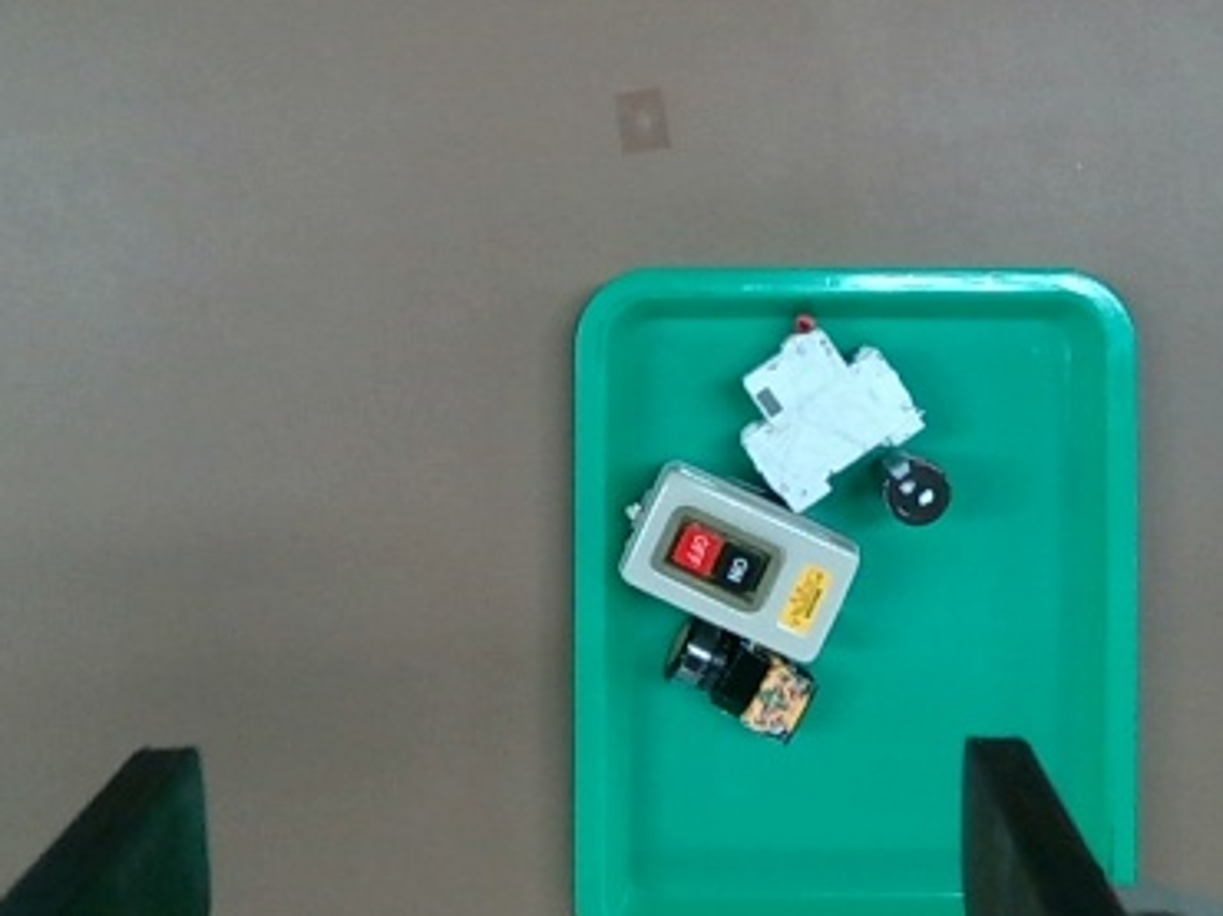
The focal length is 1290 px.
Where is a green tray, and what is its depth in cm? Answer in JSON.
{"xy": [732, 848], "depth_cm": 62.2}
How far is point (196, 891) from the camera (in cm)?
14.9
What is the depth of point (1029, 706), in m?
0.622
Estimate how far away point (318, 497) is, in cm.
62.5
